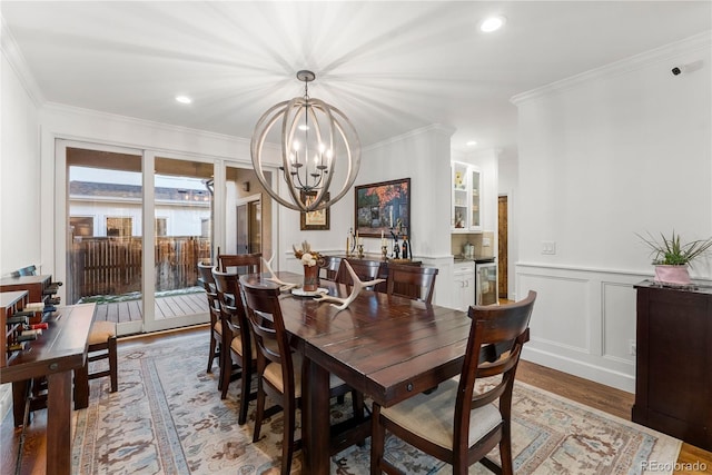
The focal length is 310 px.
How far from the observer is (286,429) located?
1.60m

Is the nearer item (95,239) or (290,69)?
(290,69)

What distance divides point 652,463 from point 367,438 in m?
1.59

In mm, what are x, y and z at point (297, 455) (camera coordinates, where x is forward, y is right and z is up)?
(1812, -337, -1257)

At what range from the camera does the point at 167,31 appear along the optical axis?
2.14 metres

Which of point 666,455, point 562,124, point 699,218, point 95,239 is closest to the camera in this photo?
point 666,455

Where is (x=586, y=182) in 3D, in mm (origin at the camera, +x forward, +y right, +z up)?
(2803, 2058, 486)

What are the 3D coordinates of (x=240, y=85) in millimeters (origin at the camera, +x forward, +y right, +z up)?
(2938, -1076, 1424)

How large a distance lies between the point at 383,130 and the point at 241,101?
1.87 m

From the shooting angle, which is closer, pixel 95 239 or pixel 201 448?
pixel 201 448

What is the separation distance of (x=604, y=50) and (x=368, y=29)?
1.84 metres

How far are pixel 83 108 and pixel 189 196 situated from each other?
1.44 metres

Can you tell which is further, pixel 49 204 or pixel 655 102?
pixel 49 204

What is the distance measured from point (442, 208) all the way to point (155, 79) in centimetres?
346

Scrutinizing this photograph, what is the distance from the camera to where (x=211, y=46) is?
90.6 inches

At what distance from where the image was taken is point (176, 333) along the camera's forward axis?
4.01 meters

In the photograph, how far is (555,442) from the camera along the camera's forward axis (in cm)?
192

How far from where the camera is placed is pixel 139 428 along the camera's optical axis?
2.06 meters

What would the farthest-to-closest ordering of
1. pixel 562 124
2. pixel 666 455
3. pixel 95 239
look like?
pixel 95 239, pixel 562 124, pixel 666 455

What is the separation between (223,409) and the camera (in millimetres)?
2271

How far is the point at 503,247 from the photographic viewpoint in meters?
6.12

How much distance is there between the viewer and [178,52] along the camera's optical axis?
2.38 metres

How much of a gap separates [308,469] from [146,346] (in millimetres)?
2898
